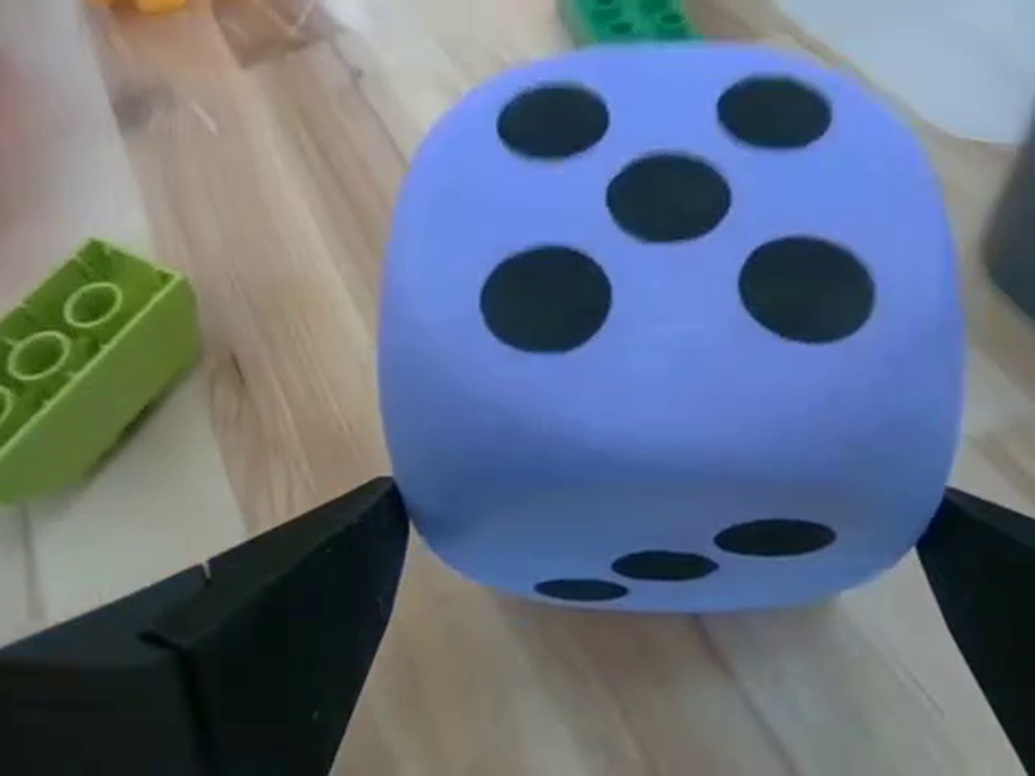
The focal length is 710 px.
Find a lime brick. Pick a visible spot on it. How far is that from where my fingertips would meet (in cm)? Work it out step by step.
Where the fingertips would meet: at (668, 510), depth ≈ 10.9 cm
Lime brick: at (39, 378), depth ≈ 15.4 cm
Ahead = object depth - fingertip depth = 15.4 - 10.9 = 4.5 cm
Right of the fingertips ≈ -13.5 cm
Down from the fingertips ≈ -2.1 cm
Distance = √(ahead² + right² + down²) = √(4.5² + (-13.5)² + (-2.1)²) = 14.4 cm
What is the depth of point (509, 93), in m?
0.087
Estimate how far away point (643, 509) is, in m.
0.084
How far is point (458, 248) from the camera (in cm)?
8.2
